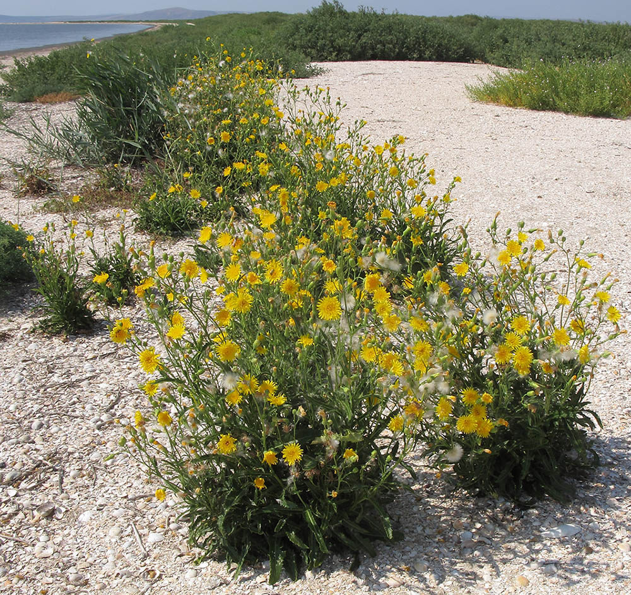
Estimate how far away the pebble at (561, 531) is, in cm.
203.9
